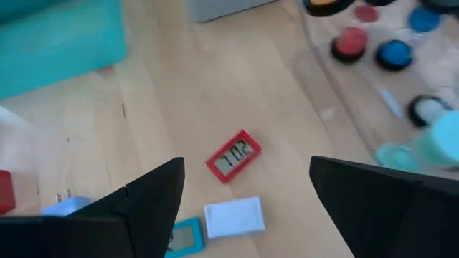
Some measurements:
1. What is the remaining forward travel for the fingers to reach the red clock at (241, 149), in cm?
15.9 cm.
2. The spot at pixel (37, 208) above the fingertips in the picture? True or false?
False.
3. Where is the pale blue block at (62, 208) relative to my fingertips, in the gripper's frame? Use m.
0.203 m to the left / 0.125 m down / 0.120 m forward.
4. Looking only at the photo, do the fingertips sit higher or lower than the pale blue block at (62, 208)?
Higher.
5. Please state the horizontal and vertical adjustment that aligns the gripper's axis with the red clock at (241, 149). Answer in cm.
0.4 cm to the right / 6.8 cm down.
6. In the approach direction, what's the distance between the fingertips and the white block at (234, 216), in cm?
10.7 cm.
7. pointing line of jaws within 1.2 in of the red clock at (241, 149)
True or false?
False.
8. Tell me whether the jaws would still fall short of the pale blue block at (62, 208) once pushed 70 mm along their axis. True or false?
True.
